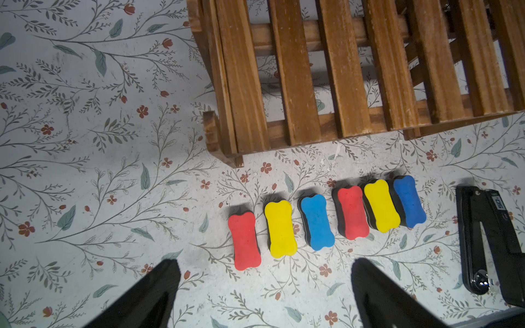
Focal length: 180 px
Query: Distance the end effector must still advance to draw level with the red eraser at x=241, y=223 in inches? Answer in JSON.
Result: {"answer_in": 4.9}
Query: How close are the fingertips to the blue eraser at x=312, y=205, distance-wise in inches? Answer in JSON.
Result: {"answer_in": 7.1}
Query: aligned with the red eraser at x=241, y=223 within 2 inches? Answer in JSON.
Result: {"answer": false}
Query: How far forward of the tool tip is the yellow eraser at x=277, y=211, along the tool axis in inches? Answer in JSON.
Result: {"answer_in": 5.4}
